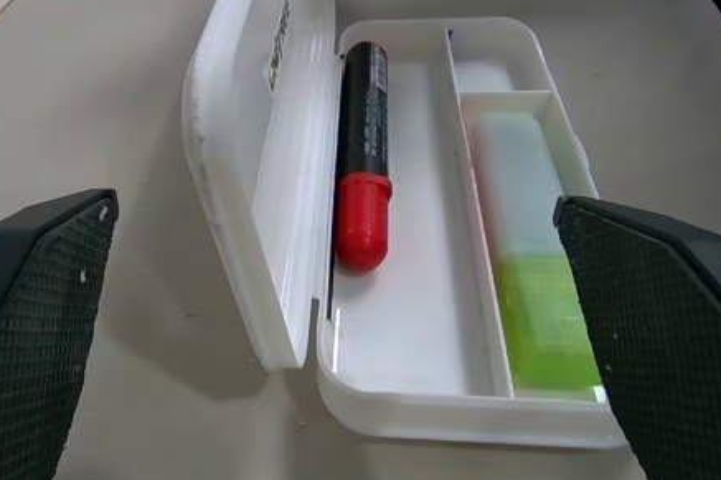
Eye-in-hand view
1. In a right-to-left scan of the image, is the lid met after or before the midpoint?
after
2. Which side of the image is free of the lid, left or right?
right
